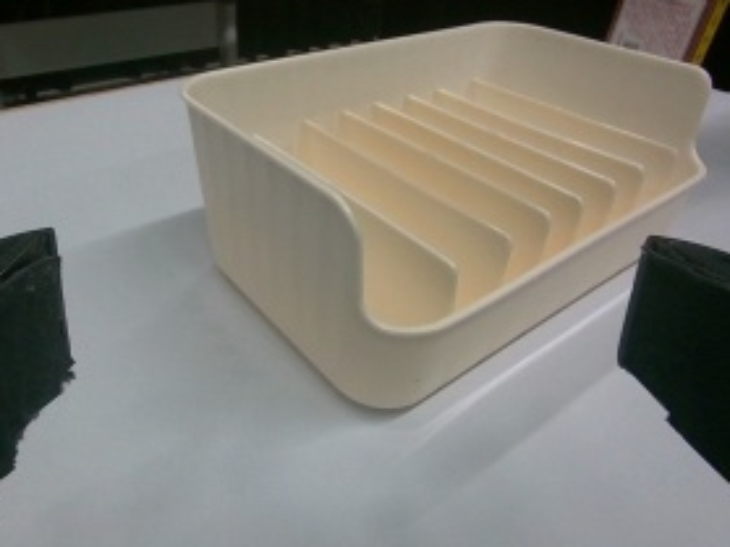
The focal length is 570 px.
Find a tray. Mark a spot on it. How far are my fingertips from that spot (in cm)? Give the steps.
Where the fingertips would meet: at (339, 271), depth ≈ 11.4 cm
Tray: at (286, 205), depth ≈ 19.4 cm
Forward = object depth − fingertip depth = 19.4 − 11.4 = 8.0 cm
Right of the fingertips ≈ -1.1 cm
Down from the fingertips ≈ -1.7 cm
Distance = √(forward² + right² + down²) = √(8.0² + (-1.1)² + (-1.7)²) = 8.3 cm
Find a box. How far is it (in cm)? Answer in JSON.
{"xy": [676, 6], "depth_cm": 37.1}
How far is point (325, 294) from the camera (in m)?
0.195
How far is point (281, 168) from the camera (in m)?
0.186
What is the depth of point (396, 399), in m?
0.204
